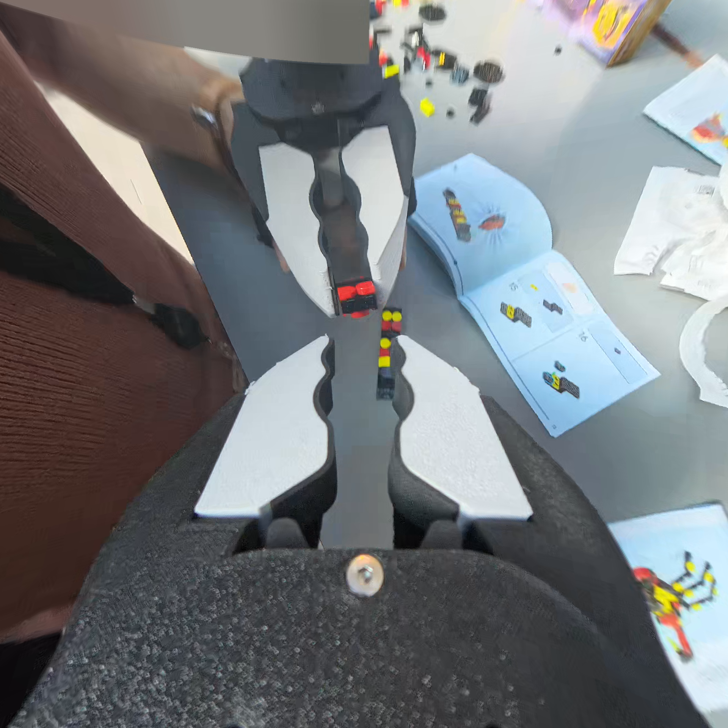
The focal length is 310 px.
- the open instruction booklet at <551, 315> distance from lens: 26 centimetres.
- the spot at <377, 475> camera depth: 23 centimetres.
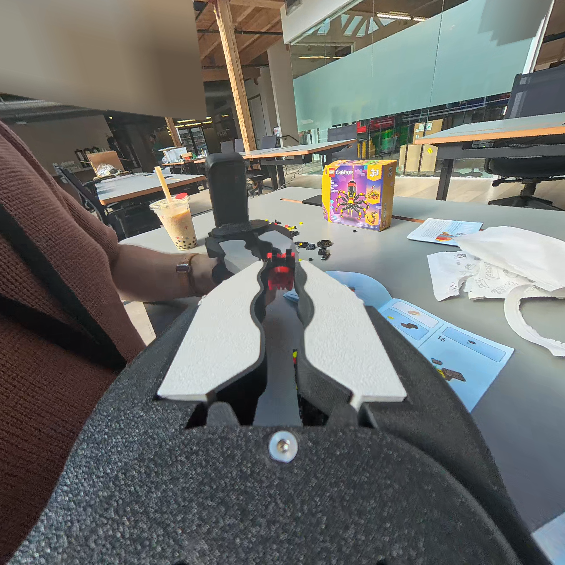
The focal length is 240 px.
- the open instruction booklet at <428, 330> distance from lens: 28 centimetres.
- the spot at <545, 380> camera depth: 21 centimetres.
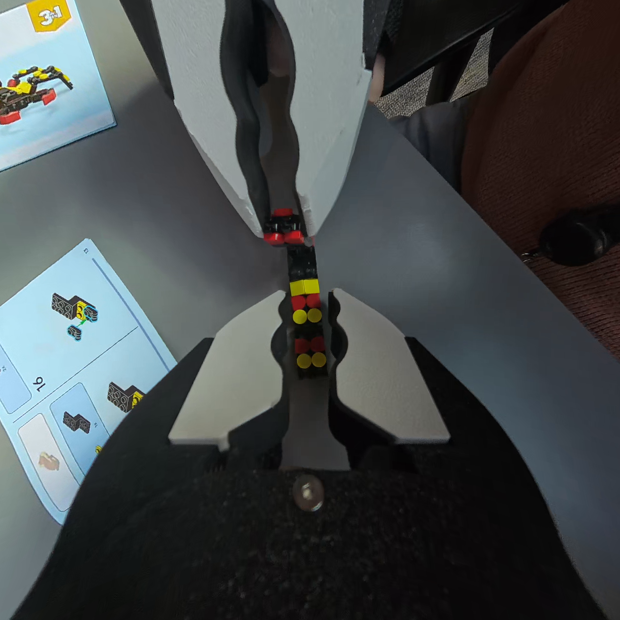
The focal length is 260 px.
- the table at <388, 241> distance from lens: 16 centimetres.
- the lego strip at <308, 323> camera depth: 15 centimetres.
